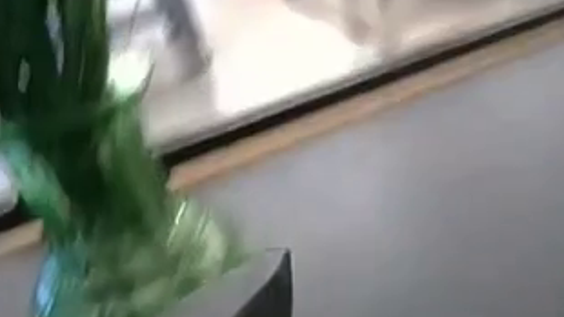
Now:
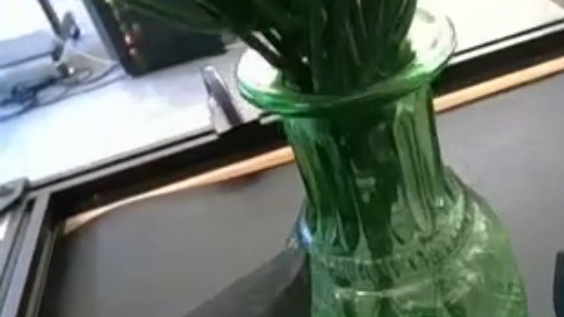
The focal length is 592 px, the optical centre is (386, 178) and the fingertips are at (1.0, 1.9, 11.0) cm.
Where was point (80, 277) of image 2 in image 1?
out of view
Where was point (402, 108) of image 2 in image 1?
[112, 127]
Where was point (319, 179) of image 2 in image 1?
[46, 203]
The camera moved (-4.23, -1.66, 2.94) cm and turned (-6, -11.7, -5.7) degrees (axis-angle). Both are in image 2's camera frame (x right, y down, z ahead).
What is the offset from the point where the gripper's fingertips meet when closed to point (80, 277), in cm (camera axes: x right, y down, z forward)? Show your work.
In image 1: out of view, so can't triangulate
Depth ~ 29.9 cm
Right of the camera = (x - centre x) * depth / focal length = (80 - 386) * 29.9 / 592 = -15.5 cm
Down from the camera = (y - centre y) * depth / focal length = (277 - 178) * 29.9 / 592 = 5.0 cm
Offset = (right, down, depth) - fingertips = (-15.5, 5.0, 29.9) - (1.0, 1.9, 11.0) = (-16.5, 3.1, 18.9) cm
Would closing now pinch that exact spot? no
